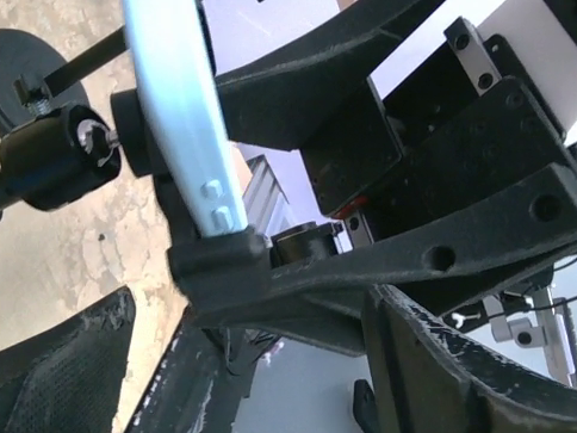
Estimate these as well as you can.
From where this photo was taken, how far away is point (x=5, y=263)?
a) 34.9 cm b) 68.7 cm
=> a
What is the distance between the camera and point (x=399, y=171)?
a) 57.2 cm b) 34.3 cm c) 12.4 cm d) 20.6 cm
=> d
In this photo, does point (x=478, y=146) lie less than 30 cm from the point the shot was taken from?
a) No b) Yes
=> b
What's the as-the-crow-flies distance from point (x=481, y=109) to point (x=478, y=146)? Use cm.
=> 1.3 cm.
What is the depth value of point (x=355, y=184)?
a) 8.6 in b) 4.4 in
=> a
